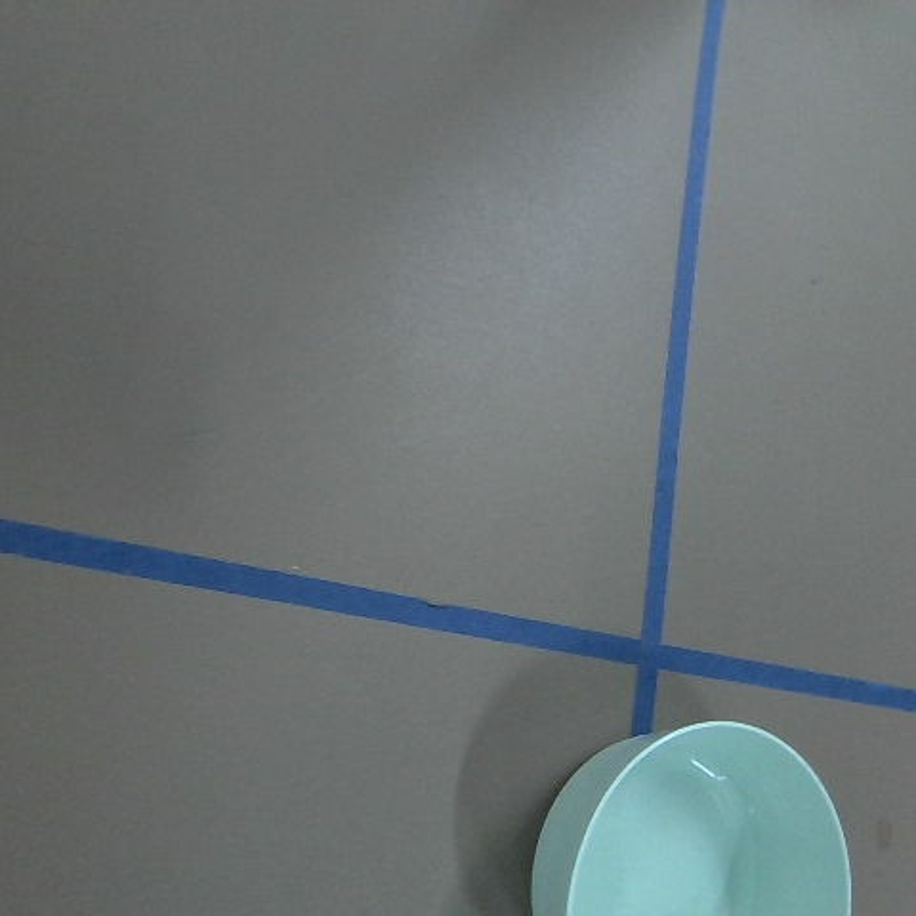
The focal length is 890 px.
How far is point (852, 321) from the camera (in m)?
0.42
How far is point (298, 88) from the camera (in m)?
0.33
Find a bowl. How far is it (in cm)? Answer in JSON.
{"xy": [707, 819], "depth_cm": 34.6}
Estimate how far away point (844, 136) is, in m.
0.44
